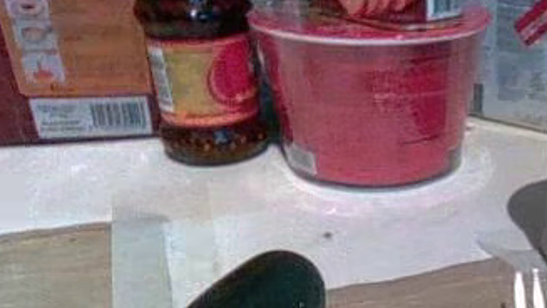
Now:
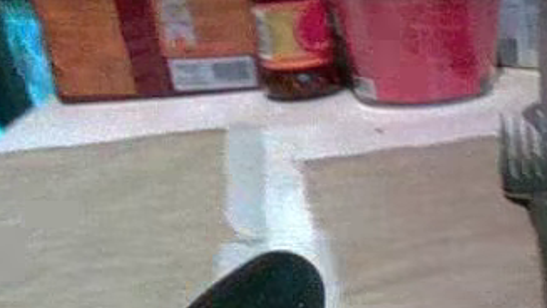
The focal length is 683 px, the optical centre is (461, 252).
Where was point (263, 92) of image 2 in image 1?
[162, 147]
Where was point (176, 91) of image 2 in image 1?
[39, 138]
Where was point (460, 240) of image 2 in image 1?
out of view
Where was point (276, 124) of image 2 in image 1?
[183, 214]
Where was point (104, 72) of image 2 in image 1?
out of view
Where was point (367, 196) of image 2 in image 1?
out of view
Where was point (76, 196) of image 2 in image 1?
out of view
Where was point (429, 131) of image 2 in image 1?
[395, 242]
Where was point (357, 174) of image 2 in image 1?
out of view
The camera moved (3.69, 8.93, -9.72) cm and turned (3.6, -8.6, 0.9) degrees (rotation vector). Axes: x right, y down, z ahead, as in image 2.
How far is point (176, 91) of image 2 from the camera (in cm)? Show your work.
Same point in image 1: (39, 138)
Lens distortion: small
Without the rotation = (39, 138) rotated by (-3.6, 8.6, -0.9) degrees = (171, 194)
Disparity in y = 194 - 91 = 103 px
Pixels from centre = 194 - 252 = -58 px
Depth = (focal length × move down - pixels from centre × move ahead) / disparity = (683 × 8.93 - (-58) × (-9.72)) / 103 = (6099.19 - 563.76) / 103 = 5535.43 / 103 = 53.7 cm
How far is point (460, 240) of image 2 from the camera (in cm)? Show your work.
Same point in image 1: out of view, so can't triangulate
Depth by eye ≈ 27.3 cm
